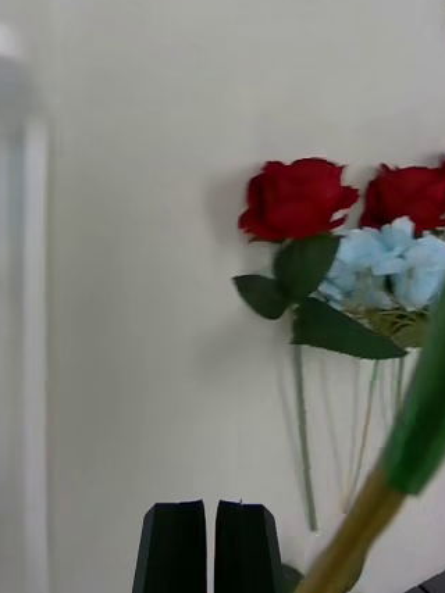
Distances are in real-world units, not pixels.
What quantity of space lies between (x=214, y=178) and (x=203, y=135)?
35 mm

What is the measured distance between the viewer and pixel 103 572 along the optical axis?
0.42 m

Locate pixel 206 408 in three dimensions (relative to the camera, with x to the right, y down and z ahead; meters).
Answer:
(-0.013, 0.090, 0.449)

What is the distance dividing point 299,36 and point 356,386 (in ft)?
1.08

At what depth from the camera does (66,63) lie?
1.171 ft

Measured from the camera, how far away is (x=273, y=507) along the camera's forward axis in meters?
0.49

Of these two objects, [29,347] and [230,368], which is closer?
[29,347]

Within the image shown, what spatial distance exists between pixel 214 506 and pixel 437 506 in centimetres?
29.5

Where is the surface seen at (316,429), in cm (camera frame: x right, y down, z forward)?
(8.6, 12.1, 51.4)

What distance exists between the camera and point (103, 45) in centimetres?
36.9

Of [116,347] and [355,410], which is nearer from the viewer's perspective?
[116,347]

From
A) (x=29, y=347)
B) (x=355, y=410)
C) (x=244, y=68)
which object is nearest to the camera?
(x=29, y=347)

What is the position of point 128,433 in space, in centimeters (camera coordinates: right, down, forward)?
(-7.0, 10.2, 41.5)

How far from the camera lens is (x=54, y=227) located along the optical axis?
36.8 centimetres

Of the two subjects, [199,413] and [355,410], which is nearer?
[199,413]

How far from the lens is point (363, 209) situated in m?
0.51

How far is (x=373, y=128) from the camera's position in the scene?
513 mm

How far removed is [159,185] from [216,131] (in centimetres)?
6.7

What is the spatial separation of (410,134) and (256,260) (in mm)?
226

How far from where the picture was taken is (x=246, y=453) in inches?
18.70

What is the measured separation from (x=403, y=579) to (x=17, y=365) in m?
0.49

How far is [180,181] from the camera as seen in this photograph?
41.2 cm

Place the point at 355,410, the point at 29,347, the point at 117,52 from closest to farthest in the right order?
the point at 29,347
the point at 117,52
the point at 355,410
